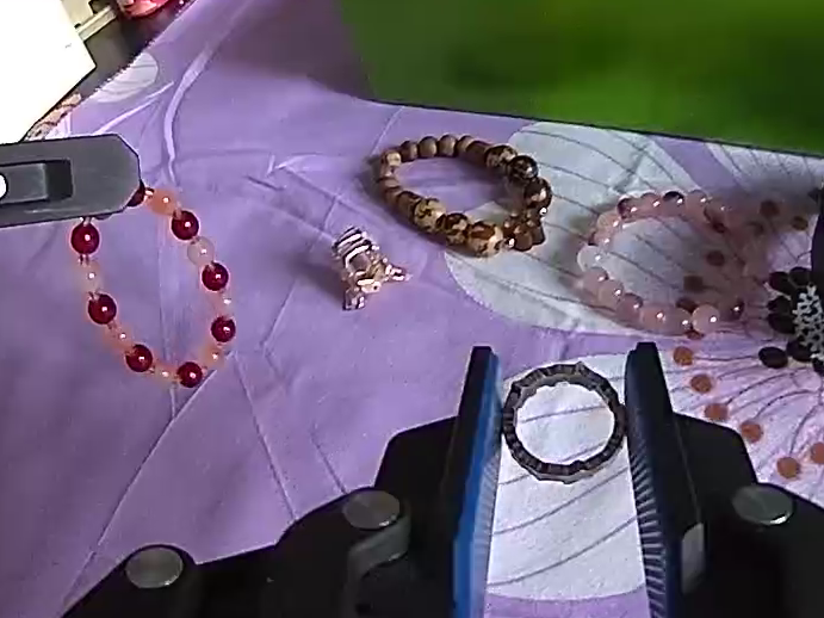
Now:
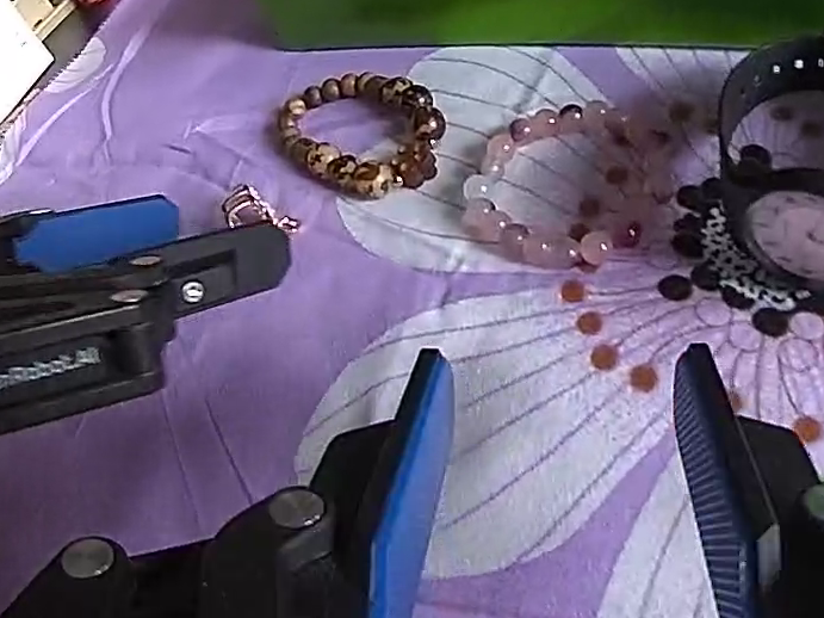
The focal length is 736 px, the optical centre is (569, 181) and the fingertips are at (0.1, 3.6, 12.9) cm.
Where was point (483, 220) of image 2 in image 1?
[598, 288]
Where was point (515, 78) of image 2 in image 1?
[615, 159]
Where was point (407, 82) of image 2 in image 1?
[513, 152]
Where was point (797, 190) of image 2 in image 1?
out of view
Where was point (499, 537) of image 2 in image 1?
[626, 564]
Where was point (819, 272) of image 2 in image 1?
out of view
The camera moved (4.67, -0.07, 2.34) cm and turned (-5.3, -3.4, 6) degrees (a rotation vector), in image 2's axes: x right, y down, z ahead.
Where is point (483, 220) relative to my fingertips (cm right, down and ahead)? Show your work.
Match in image 1: (598, 288)
Lens distortion: small
With the camera's turn undone = (598, 288) rotated by (5.3, 3.4, -6) degrees = (649, 214)
Parallax in x = 649 - 483 = 166 px
Pixels from centre = 649 - 569 = 80 px
Depth = (focal length * move right - pixels from centre * move ahead) / parallax = (736 * 4.67 - 80 * 2.34) / 166 = (3437.12 - 187.2) / 166 = 3249.92 / 166 = 19.6 cm
Right of the camera = (x - centre x) * depth / focal length = (483 - 569) * 19.6 / 736 = -2.3 cm
Down from the camera = (y - centre y) * depth / focal length = (220 - 181) * 19.6 / 736 = 1.0 cm
From the fingertips = (right, down, depth) - fingertips = (-2.3, 1.0, 19.6) - (0.1, 3.6, 12.9) = (-2.4, -2.6, 6.7) cm
Between the fingers? no
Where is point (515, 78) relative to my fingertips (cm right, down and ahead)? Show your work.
Match in image 1: (615, 159)
Lens distortion: small
With the camera's turn undone = (615, 159) rotated by (5.3, 3.4, -6) degrees = (653, 83)
Parallax in x = 653 - 515 = 138 px
Pixels from centre = 653 - 569 = 84 px
Depth = (focal length * move right - pixels from centre * move ahead) / parallax = (736 * 4.67 - 84 * 2.34) / 138 = (3437.12 - 196.56) / 138 = 3240.56 / 138 = 23.5 cm
Right of the camera = (x - centre x) * depth / focal length = (515 - 569) * 23.5 / 736 = -1.7 cm
Down from the camera = (y - centre y) * depth / focal length = (78 - 181) * 23.5 / 736 = -3.3 cm
From the fingertips = (right, down, depth) - fingertips = (-1.7, -3.3, 23.5) - (0.1, 3.6, 12.9) = (-1.8, -6.9, 10.6) cm
Between the fingers? no
